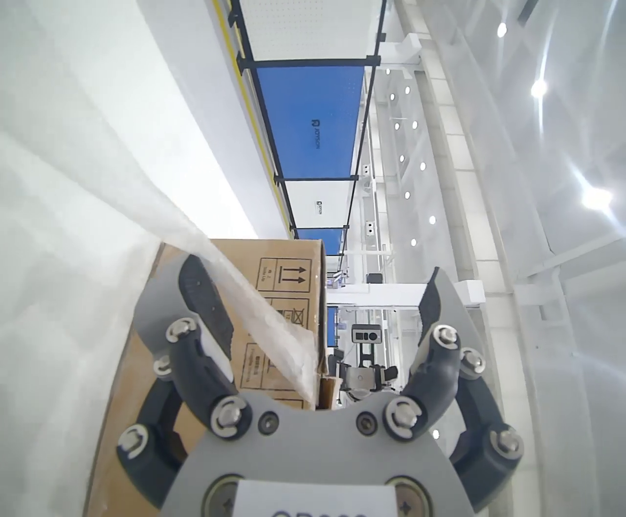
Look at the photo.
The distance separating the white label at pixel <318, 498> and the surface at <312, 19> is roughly 2.380 m.
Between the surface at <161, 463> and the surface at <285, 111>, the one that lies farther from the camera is the surface at <285, 111>.
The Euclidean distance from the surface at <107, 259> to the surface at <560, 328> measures 6.059 m.
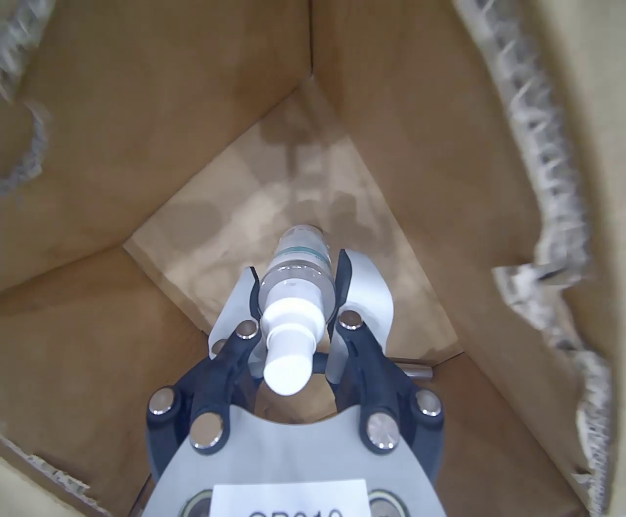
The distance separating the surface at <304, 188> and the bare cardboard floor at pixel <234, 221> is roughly 0.066 m.
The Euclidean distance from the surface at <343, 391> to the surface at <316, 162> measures 0.158 m.
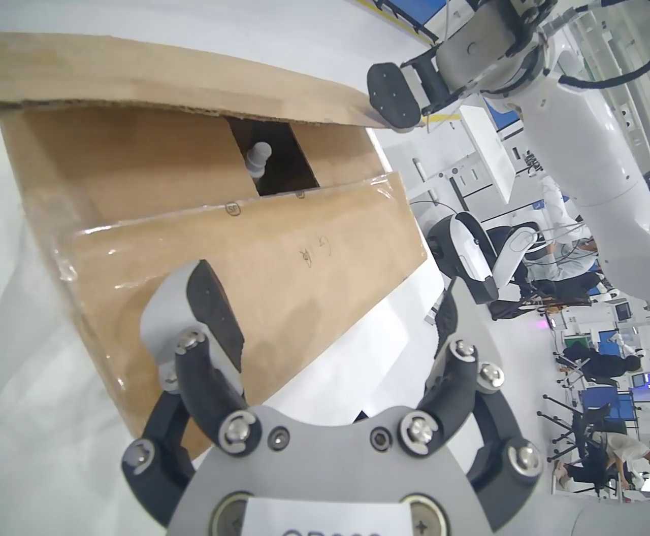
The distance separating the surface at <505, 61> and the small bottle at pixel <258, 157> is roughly 0.204 m.
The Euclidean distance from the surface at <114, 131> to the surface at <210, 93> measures 0.058 m.
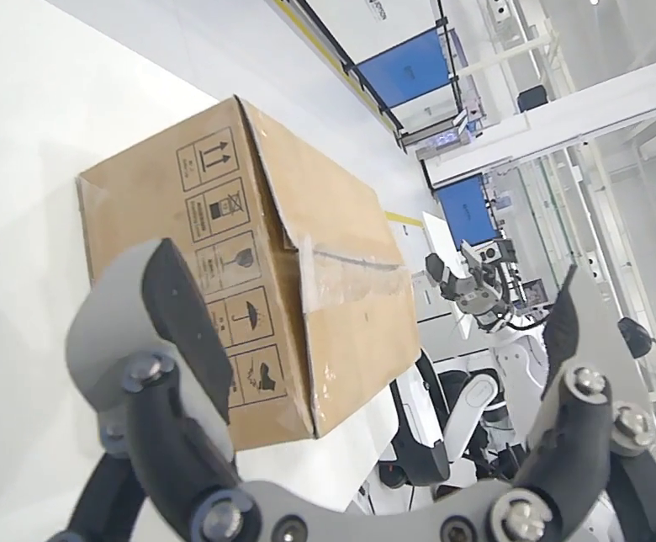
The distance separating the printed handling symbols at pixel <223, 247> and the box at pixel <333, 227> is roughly 0.111 m.
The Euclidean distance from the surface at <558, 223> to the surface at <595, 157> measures 1.175 m.
